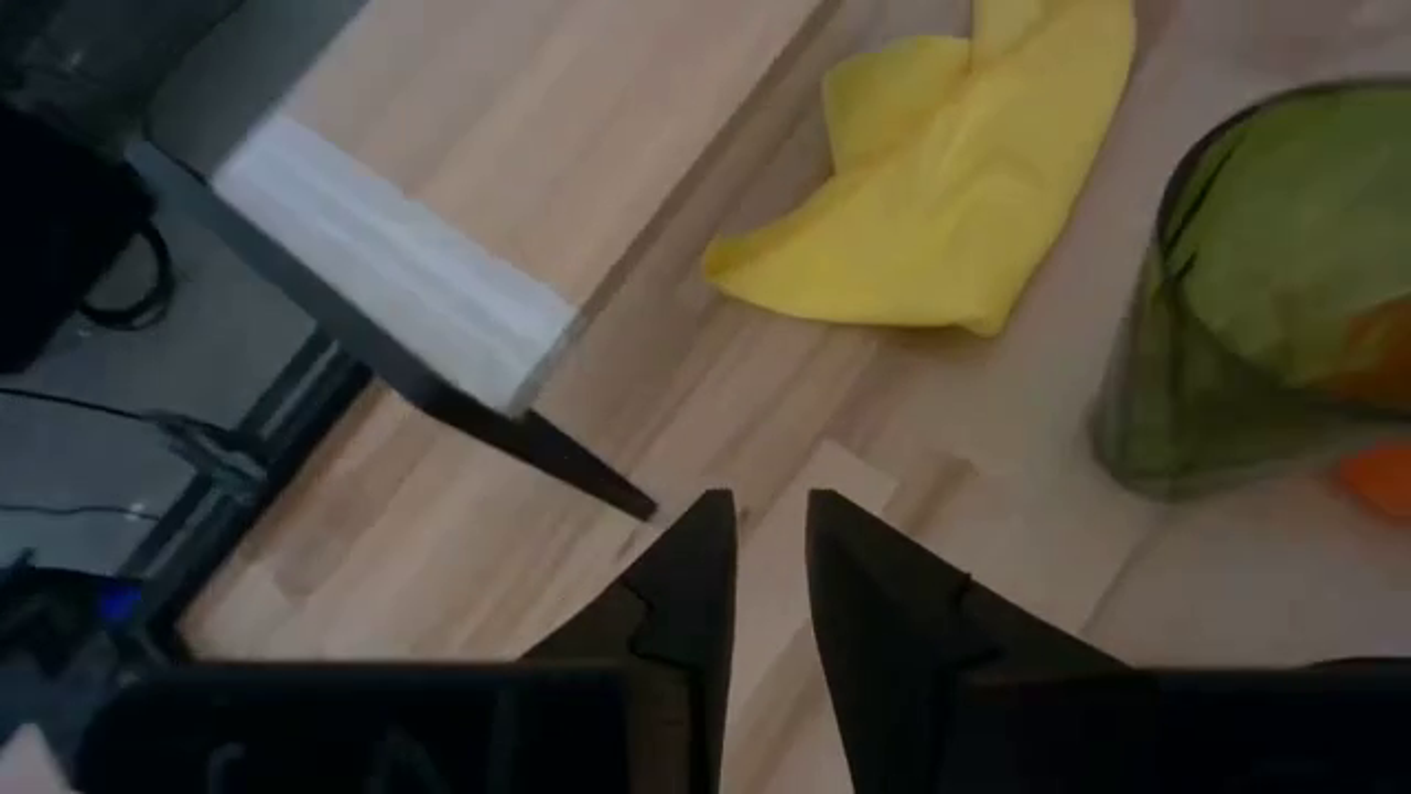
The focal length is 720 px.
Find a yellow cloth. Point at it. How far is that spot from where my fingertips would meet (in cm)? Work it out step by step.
Where the fingertips would meet: at (776, 529), depth ≈ 11.0 cm
Yellow cloth: at (966, 120), depth ≈ 33.4 cm
Forward = object depth − fingertip depth = 33.4 − 11.0 = 22.4 cm
Right of the fingertips ≈ 11.0 cm
Down from the fingertips ≈ -15.2 cm
Straight-line distance = √(forward² + right² + down²) = √(22.4² + 11.0² + (-15.2)²) = 29.2 cm
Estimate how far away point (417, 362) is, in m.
0.200
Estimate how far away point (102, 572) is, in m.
0.420
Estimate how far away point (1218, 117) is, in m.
0.342
